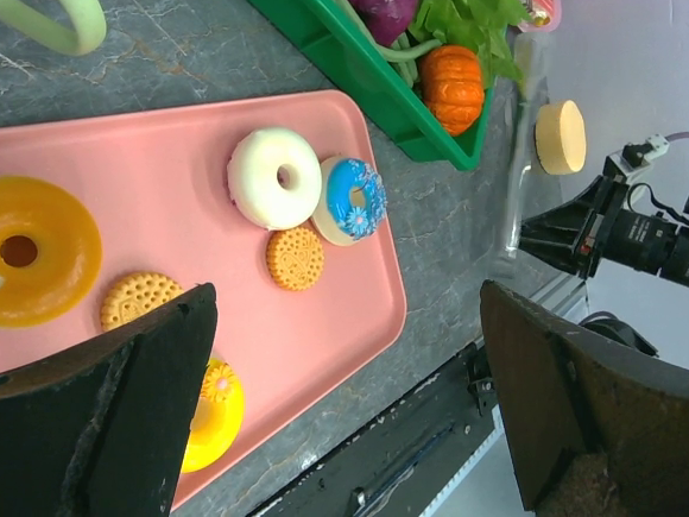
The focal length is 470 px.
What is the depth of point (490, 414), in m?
0.543
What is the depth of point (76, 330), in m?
0.241
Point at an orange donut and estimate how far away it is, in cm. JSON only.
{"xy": [19, 253], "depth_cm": 20.5}
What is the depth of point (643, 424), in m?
0.065
